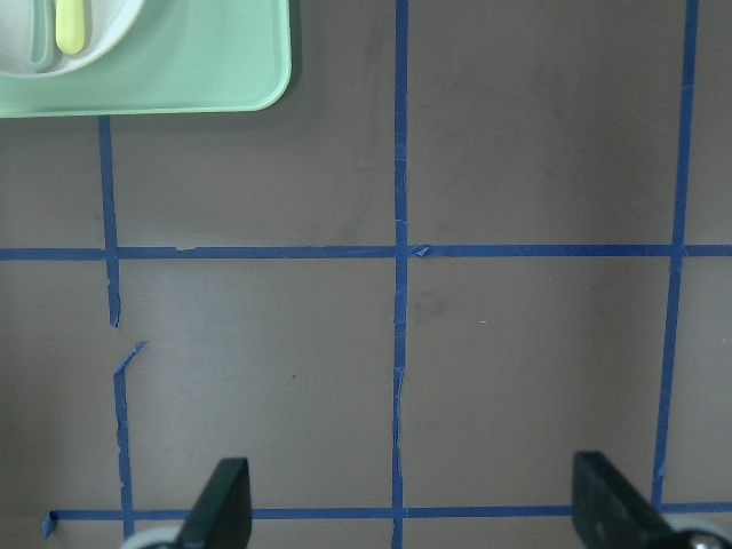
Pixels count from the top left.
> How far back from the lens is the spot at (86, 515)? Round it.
48 centimeters
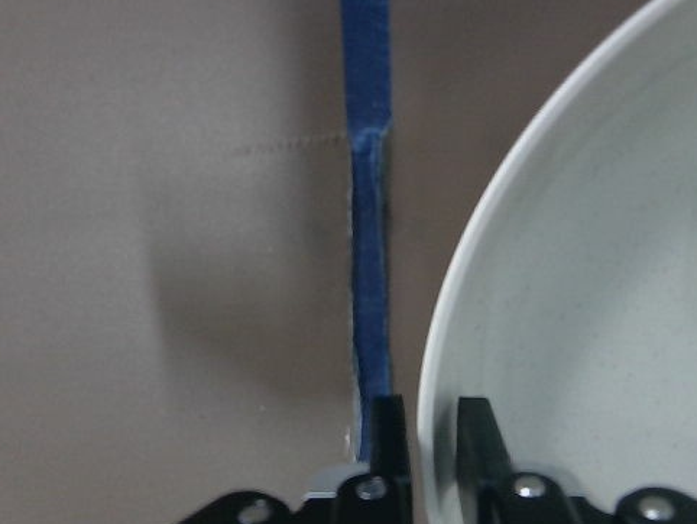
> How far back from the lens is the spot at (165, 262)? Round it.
16 centimeters
